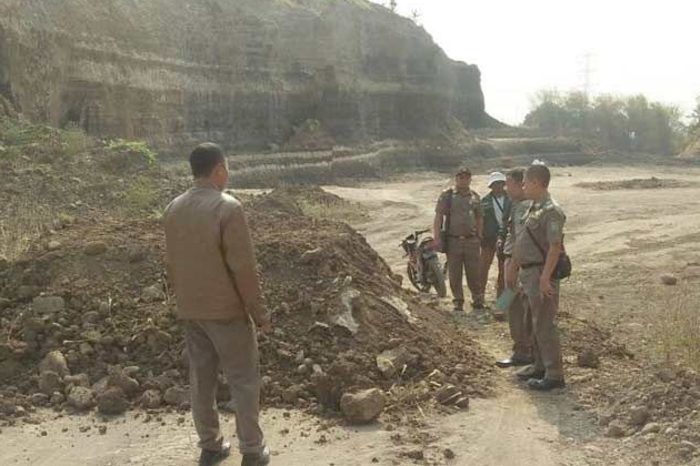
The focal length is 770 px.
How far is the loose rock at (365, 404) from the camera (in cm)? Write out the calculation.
Edges: (339, 405), (385, 405)
Real span: about 27.7 cm
Span in pixels = 385 - 339 = 46 px
Distance = focal length * real span / span in pixels = 770 * 27.7 / 46 = 463.7 cm
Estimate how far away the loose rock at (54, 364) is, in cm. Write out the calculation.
Edges: (39, 367), (68, 367)
Real span: about 19.7 cm
Span in pixels = 68 - 39 = 29 px
Distance = focal length * real span / span in pixels = 770 * 19.7 / 29 = 523.1 cm
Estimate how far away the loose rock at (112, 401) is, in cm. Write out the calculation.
Edges: (96, 403), (128, 403)
Real span: about 19.9 cm
Span in pixels = 128 - 96 = 32 px
Distance = focal length * real span / span in pixels = 770 * 19.9 / 32 = 478.8 cm
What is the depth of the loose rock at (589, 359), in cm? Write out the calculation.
Edges: (576, 358), (599, 358)
Real span: about 17.0 cm
Span in pixels = 599 - 576 = 23 px
Distance = focal length * real span / span in pixels = 770 * 17.0 / 23 = 569.1 cm
